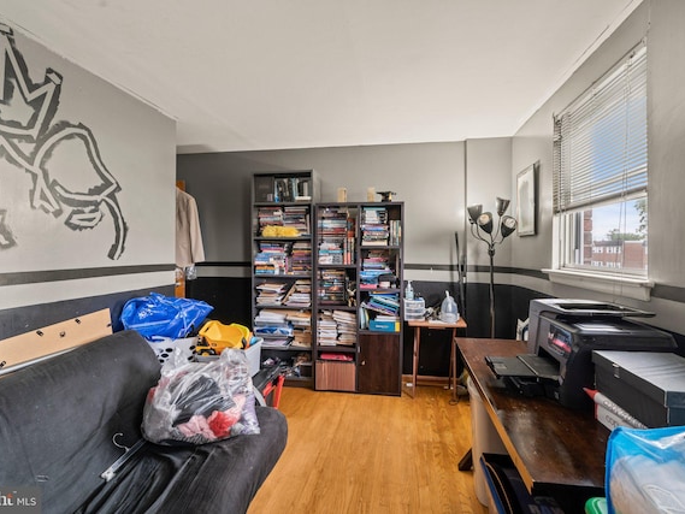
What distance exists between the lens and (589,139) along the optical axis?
63.7 inches

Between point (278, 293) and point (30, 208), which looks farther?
point (278, 293)

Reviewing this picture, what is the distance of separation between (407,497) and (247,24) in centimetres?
258

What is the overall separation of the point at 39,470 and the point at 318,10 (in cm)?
211

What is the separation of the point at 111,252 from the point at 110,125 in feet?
2.71

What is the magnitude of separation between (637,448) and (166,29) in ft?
7.37

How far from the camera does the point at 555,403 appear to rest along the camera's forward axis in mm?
1005

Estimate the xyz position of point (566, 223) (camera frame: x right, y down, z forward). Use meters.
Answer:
(1.50, -0.23, 1.88)

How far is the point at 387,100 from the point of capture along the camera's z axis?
2.09 meters

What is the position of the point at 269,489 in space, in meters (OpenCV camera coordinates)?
(-0.41, 1.31, 1.59)

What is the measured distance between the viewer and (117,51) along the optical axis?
5.12 feet

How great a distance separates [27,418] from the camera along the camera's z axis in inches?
38.7

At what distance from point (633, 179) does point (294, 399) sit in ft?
9.03

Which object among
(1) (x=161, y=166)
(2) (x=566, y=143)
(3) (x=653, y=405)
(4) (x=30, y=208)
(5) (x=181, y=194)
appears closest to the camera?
(3) (x=653, y=405)

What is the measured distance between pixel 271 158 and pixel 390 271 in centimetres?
179

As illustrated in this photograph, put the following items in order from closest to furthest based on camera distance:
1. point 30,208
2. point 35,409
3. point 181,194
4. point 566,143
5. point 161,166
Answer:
point 35,409
point 30,208
point 566,143
point 161,166
point 181,194

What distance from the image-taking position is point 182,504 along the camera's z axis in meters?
0.97

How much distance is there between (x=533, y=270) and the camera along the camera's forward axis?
7.25 feet

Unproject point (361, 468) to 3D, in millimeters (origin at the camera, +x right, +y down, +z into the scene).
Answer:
(120, 1305, 1735)

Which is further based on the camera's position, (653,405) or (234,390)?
(234,390)

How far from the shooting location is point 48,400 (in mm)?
1056

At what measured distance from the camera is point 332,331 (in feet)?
8.99

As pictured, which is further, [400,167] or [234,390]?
[400,167]
